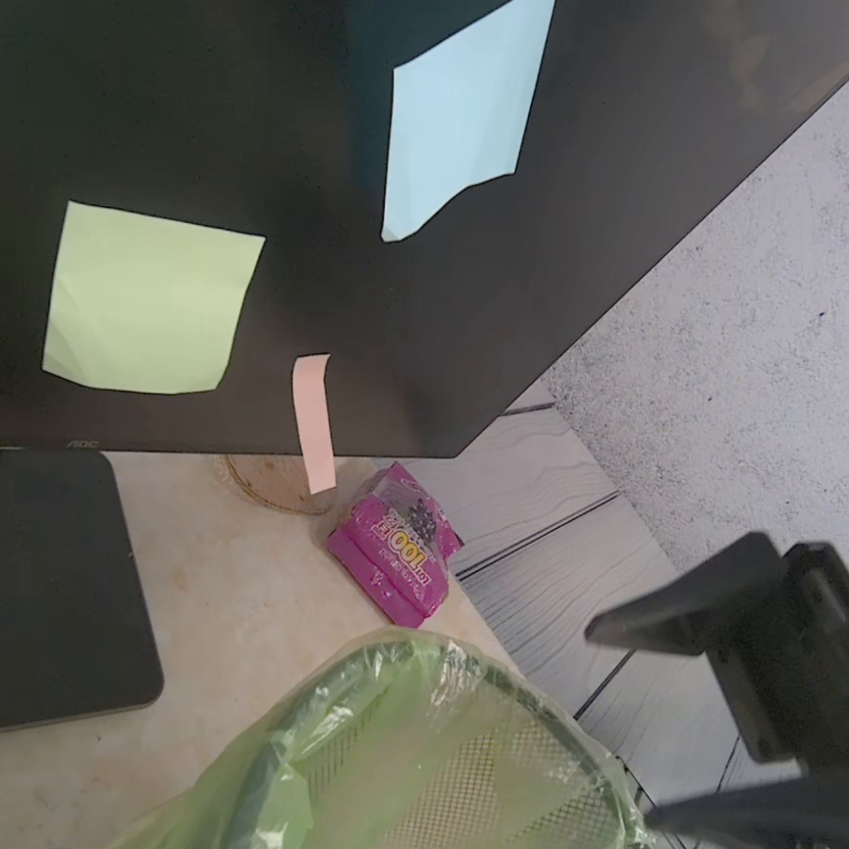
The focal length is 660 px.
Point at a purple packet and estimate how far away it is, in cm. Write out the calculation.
Location: (397, 545)
Opposite edges: (354, 496), (446, 599)
Apparent span = √((446 − 354)² + (599 − 496)²) = 138 px
Real span ≈ 14.2 cm
Depth = focal length × real span / apparent span = 660 × 14.2 / 138 = 67.9 cm
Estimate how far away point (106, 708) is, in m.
0.431
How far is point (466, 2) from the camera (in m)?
0.227
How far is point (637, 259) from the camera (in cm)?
42.0
